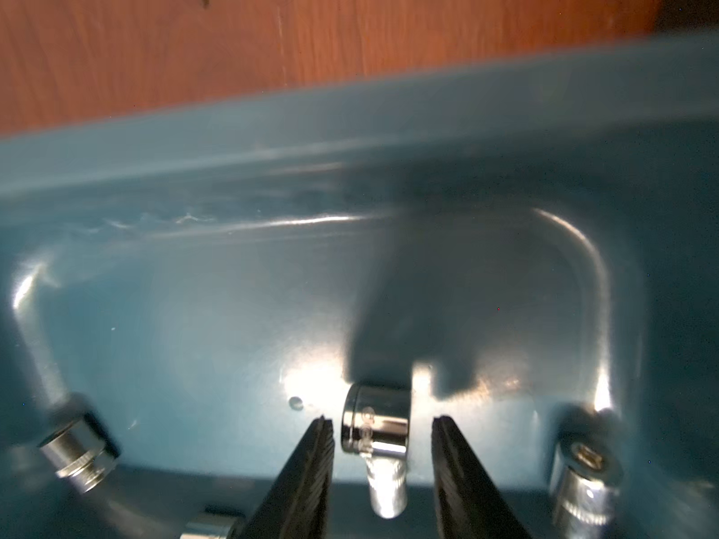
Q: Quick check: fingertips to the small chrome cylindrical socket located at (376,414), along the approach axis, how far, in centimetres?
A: 0.5 cm in the pointing direction.
